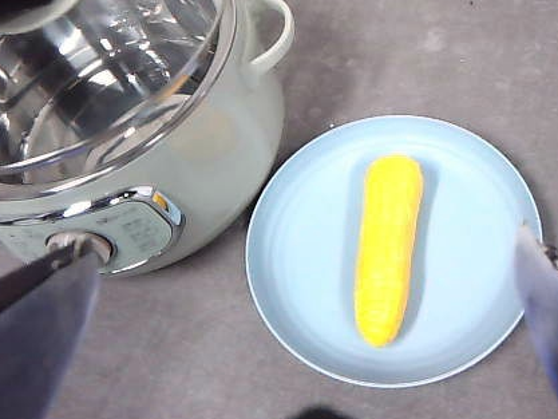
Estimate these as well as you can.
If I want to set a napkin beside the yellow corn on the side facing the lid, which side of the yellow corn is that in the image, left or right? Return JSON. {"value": "left"}
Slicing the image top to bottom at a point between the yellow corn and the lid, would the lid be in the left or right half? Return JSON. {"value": "left"}
